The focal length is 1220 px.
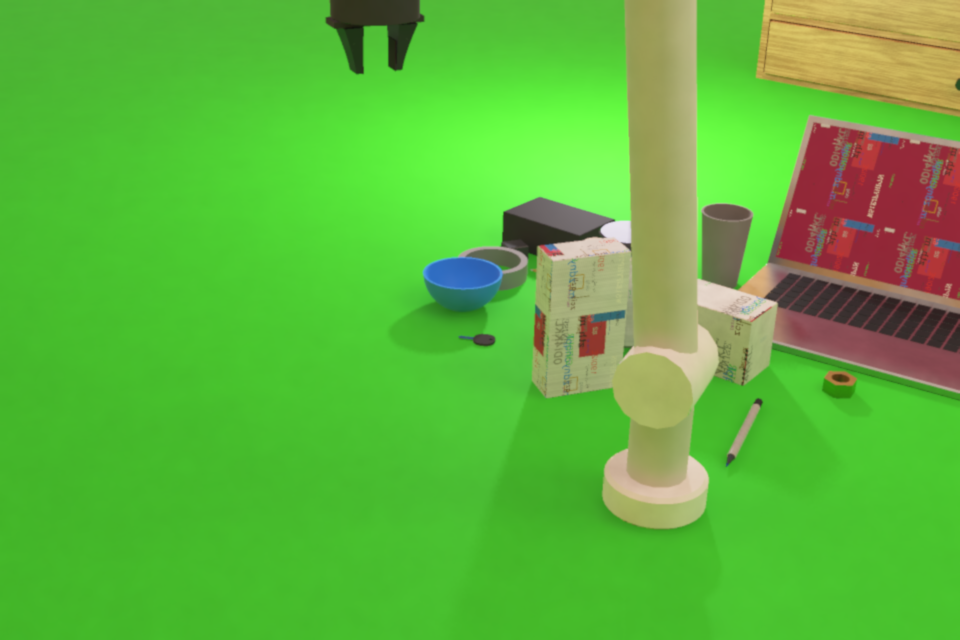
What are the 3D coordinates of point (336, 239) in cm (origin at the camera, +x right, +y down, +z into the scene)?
(-20.5, -11.5, 174.4)

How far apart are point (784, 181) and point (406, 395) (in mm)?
937

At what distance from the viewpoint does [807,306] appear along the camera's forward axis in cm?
154.4

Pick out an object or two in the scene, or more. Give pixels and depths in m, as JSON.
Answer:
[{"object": "key", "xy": [480, 339], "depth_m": 1.462}, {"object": "laptop", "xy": [870, 255], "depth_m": 1.605}]

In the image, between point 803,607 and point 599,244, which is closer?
point 803,607

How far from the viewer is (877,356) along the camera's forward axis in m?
1.42

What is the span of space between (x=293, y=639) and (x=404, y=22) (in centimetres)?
53.2

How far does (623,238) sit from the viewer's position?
140.9 cm

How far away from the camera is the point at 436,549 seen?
1.09 m

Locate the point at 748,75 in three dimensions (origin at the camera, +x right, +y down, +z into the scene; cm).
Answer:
(57.7, -52.6, 262.1)

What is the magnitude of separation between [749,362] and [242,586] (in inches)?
24.80

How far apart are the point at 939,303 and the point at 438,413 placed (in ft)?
2.27

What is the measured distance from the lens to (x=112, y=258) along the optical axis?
166.7 centimetres

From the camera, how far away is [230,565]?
42.02 inches

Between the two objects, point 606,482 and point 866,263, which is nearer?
point 606,482

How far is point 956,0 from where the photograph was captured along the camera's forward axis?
2.29m

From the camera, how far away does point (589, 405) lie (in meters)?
1.33

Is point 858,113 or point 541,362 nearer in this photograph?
point 541,362
